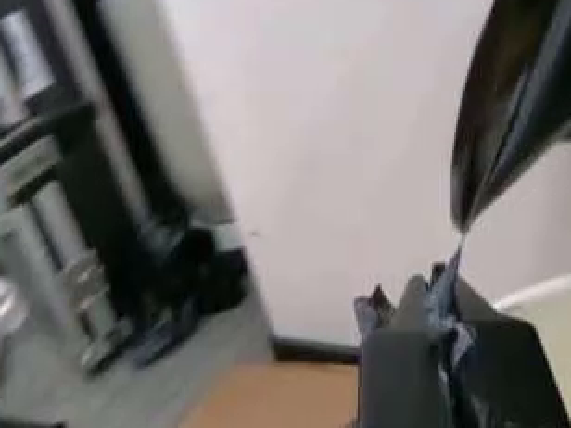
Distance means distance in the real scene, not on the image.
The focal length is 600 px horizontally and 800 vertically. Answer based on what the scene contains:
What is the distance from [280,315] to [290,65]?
333mm

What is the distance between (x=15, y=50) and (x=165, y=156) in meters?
0.312

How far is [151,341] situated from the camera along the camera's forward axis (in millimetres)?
1232

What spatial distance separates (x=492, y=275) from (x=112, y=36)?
94.5 centimetres

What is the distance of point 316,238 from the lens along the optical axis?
2.715 feet

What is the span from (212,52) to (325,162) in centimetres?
19.5

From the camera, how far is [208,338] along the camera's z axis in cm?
120.9

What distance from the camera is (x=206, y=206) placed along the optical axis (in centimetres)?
134.0

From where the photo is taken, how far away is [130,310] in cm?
128.0

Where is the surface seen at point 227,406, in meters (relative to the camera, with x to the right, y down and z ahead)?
(-0.083, 0.209, 0.869)

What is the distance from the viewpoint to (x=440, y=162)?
636mm

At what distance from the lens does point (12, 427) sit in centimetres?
106.7

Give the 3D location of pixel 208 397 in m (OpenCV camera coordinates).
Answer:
(-0.114, 0.208, 0.910)

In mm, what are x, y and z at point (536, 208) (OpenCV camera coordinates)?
(248, -5, 572)

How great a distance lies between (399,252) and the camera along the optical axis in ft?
2.382

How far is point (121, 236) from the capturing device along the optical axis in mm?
1306

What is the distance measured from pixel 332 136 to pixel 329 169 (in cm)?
3.9

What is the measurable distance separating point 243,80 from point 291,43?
0.352 feet
